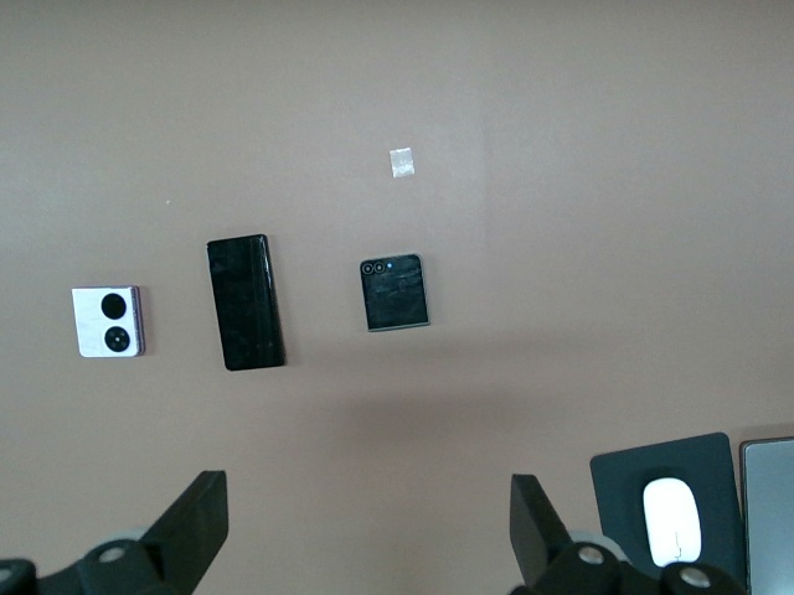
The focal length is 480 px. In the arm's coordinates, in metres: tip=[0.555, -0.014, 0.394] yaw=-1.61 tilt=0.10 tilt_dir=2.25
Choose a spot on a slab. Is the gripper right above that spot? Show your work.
Slab: at (245, 304)
Going straight down, the gripper lands at: (417, 304)
Gap right in the picture ≈ -0.201 m
Gap up in the picture ≈ 0.003 m
Picture right, in the arm's axes = (cos(yaw), sin(yaw)) = (cos(-1.61), sin(-1.61)) = (-0.039, -0.999)
Picture up, in the arm's axes = (-sin(yaw), cos(yaw)) = (0.999, -0.039)
Move = gap right * picture right + gap up * picture up = -0.201 * (-0.039, -0.999) + 0.003 * (0.999, -0.039) = (0.011, 0.201) m
Target = tip + move = (0.555, -0.014) + (0.011, 0.201) = (0.566, 0.187) m
Distance to move = sqrt(0.011^2 + 0.201^2) = 0.201 m
Lined up (within 0.02 m)? 0.201 >= 0.02, so no
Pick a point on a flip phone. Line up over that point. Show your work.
Flip phone: at (395, 293)
Going straight down, the gripper lands at: (417, 304)
Gap right in the picture ≈ -0.025 m
Gap up in the picture ≈ 0.014 m
Picture right, in the arm's axes = (cos(yaw), sin(yaw)) = (cos(-1.61), sin(-1.61)) = (-0.039, -0.999)
Picture up, in the arm's axes = (-sin(yaw), cos(yaw)) = (0.999, -0.039)
Move = gap right * picture right + gap up * picture up = -0.025 * (-0.039, -0.999) + 0.014 * (0.999, -0.039) = (0.015, 0.024) m
Target = tip + move = (0.555, -0.014) + (0.015, 0.024) = (0.570, 0.010) m
Distance to move = sqrt(0.015^2 + 0.024^2) = 0.028 m
Lined up before moving (within 0.02 m)? 0.028 >= 0.02, so no
